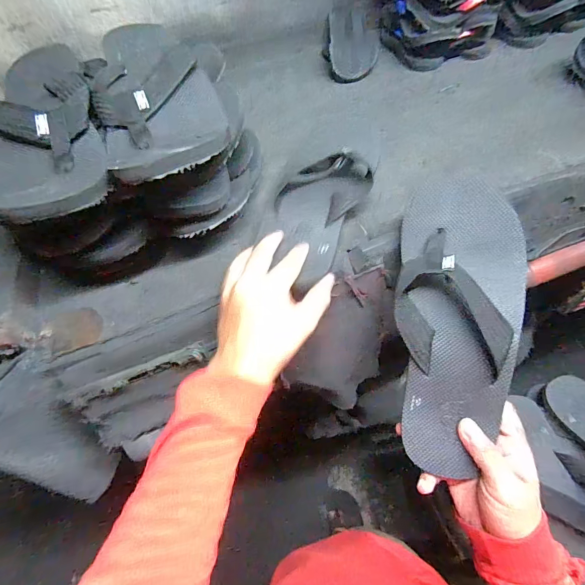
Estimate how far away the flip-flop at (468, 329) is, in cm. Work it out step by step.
Edge pixels: (470, 180), (444, 479)
Actual size ≈ 28.4 cm
Size in the image = √((470 − 444)² + (479 − 180)²) = 300 px
Focal length ≈ 350 px
Depth = focal length × actual size ÷ size in the image = 350 × 28.4 ÷ 300 = 33.1 cm
